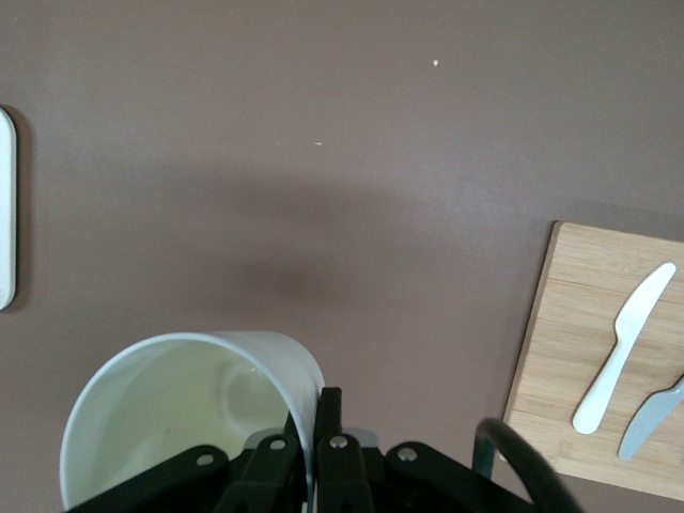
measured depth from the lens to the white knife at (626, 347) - 370 mm.
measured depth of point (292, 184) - 393 mm.
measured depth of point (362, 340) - 408 mm.
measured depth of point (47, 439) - 462 mm.
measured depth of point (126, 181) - 409 mm.
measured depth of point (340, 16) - 367 mm.
